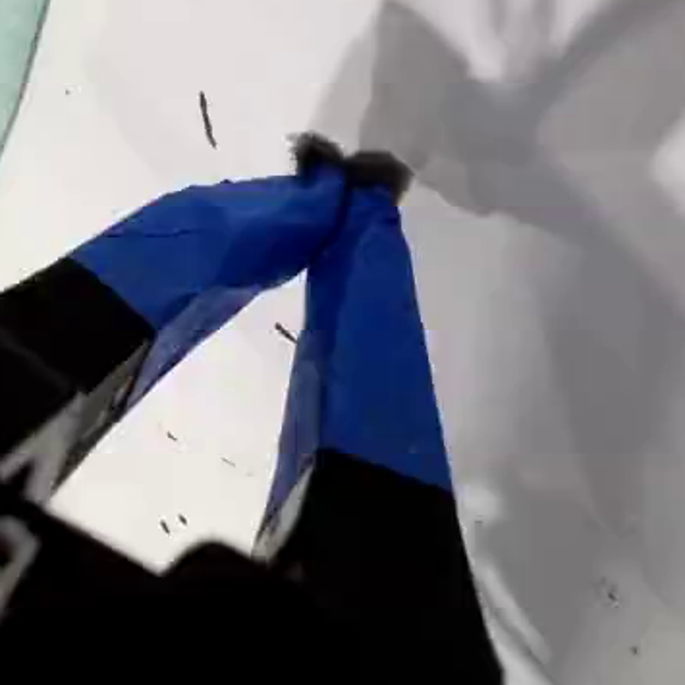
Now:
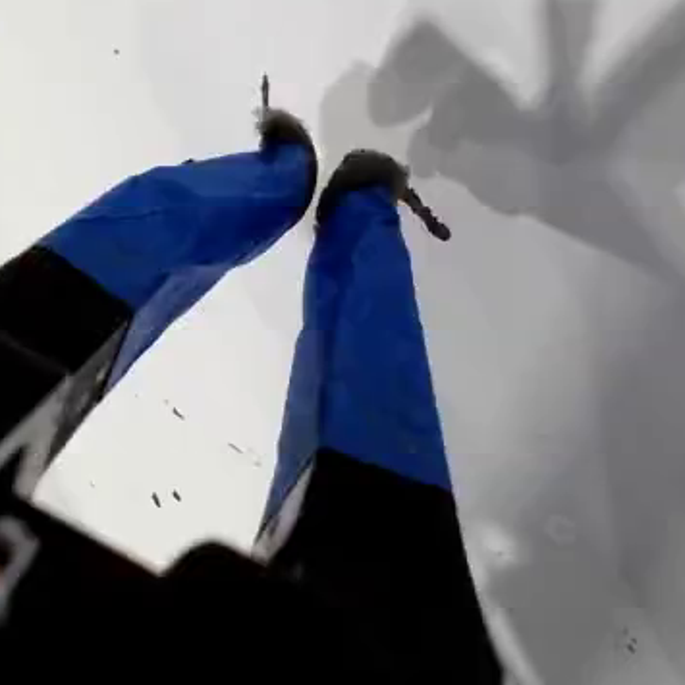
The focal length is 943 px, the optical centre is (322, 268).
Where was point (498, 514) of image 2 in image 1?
[479, 472]
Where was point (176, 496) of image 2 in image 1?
[182, 520]
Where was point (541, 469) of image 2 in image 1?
[504, 417]
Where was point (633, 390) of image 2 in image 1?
[573, 320]
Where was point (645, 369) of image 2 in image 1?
[580, 296]
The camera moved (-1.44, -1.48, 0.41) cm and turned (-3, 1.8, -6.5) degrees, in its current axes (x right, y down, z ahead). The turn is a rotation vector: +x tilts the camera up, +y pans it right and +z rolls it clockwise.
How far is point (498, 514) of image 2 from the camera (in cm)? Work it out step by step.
Same point in image 1: (479, 472)
Lens distortion: small
With the camera's turn undone = (479, 472) rotated by (3, -1.8, 6.5) degrees = (426, 435)
Disparity in y = 435 - 514 = -79 px
Pixels from centre = 435 - 268 = 167 px
Depth = (focal length * move down - pixels from centre * move ahead) / disparity = (943 * (-1.48) - 167 * 0.41) / (-79) = (-1395.64 - 68.47) / (-79) = -1464.11 / (-79) = 18.5 cm
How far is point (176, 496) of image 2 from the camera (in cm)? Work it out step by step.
Same point in image 1: (182, 520)
Lens distortion: small
With the camera's turn undone = (182, 520) rotated by (3, -1.8, 6.5) degrees = (129, 450)
Disparity in x = 129 - 176 = -47 px
Pixels from centre = 129 - 322 = -193 px
Depth = (focal length * move right - pixels from centre * move ahead) / disparity = (943 * (-1.44) - (-193) * 0.41) / (-47) = (-1357.92 - (-79.13)) / (-47) = -1278.79 / (-47) = 27.2 cm
